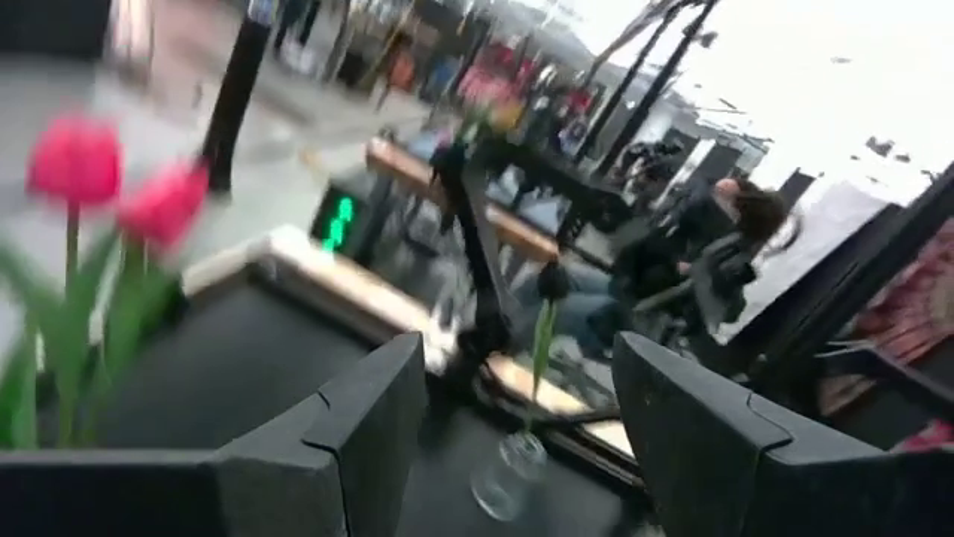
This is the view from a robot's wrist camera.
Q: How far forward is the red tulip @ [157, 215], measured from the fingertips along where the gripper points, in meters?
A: Approximately 0.13 meters
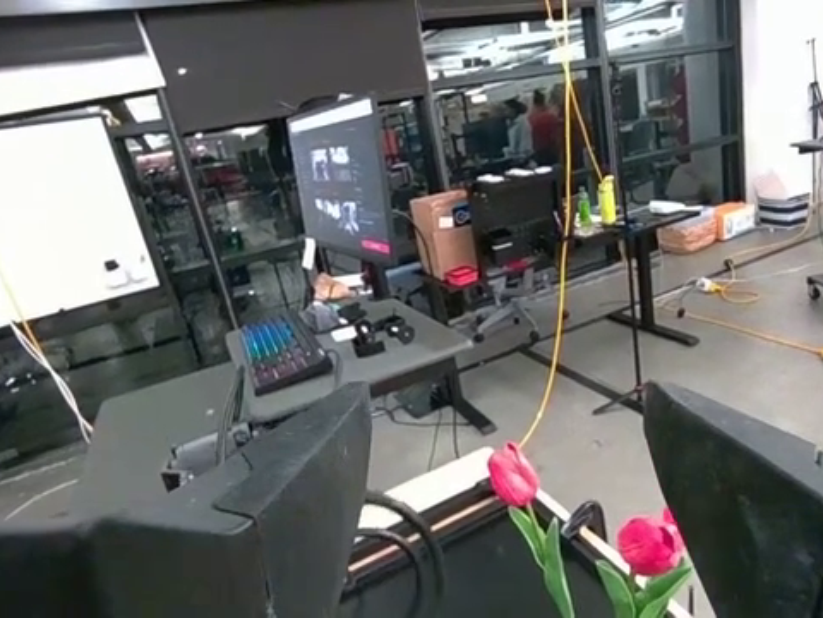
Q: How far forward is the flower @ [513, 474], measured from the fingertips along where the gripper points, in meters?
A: Approximately 0.27 meters
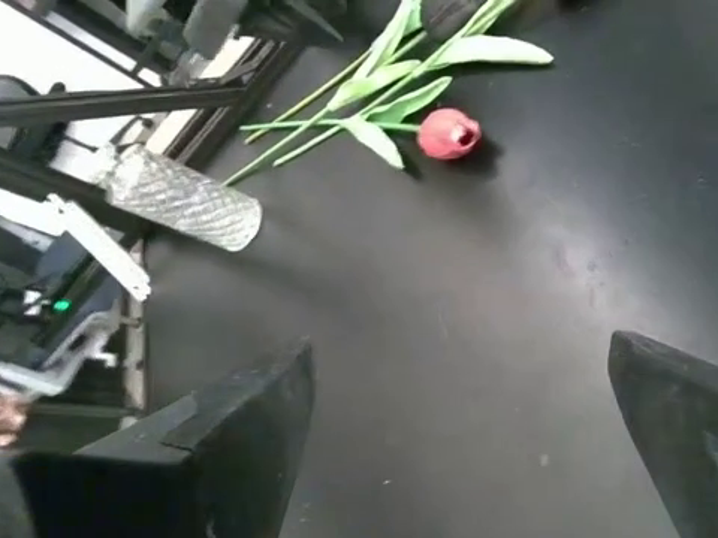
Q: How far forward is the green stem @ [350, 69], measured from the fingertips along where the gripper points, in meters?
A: Approximately 0.39 meters
